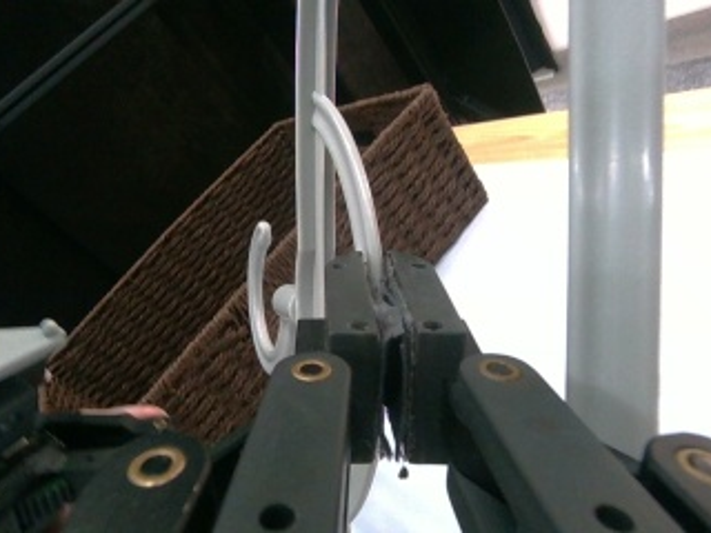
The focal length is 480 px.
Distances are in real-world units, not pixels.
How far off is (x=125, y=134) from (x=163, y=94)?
0.131m

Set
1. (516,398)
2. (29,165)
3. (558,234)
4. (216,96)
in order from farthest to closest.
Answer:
(216,96)
(29,165)
(558,234)
(516,398)

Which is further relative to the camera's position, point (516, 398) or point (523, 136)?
point (523, 136)

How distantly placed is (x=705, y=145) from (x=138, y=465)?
16.30 inches

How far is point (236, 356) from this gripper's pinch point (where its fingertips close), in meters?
0.221

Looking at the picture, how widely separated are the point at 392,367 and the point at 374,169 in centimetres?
27.9

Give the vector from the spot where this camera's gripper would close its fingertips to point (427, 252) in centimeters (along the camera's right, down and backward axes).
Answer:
(5.5, -2.0, -28.4)

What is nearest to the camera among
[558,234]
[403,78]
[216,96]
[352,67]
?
[558,234]

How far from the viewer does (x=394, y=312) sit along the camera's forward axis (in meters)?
0.096

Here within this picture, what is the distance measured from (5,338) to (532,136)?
18.34 inches

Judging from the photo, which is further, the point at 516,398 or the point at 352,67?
the point at 352,67

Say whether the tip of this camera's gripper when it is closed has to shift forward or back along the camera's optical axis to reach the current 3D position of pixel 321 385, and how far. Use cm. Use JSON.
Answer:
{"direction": "back", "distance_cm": 4.3}

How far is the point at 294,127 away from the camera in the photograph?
1.842 ft

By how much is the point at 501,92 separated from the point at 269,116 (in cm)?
82.5

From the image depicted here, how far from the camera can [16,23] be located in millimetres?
916

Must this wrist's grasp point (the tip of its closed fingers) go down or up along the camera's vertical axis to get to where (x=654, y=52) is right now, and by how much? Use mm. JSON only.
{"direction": "up", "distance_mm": 40}

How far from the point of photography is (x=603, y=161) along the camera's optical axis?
0.242ft

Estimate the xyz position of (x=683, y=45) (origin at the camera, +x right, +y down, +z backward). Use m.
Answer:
(0.977, -0.661, -1.478)

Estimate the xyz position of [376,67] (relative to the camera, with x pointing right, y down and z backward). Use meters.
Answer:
(0.064, -0.615, -1.494)

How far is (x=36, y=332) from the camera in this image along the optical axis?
0.173 meters

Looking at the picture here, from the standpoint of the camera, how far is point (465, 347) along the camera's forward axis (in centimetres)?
8.2

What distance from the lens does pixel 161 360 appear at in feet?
1.766

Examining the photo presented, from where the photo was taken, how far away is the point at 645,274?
7.3 centimetres

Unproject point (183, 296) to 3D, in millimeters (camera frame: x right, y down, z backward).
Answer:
(-197, 34, -542)

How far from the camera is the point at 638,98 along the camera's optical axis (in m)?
0.072

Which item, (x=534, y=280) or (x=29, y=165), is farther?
(x=29, y=165)

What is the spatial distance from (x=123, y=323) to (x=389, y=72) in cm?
127.8
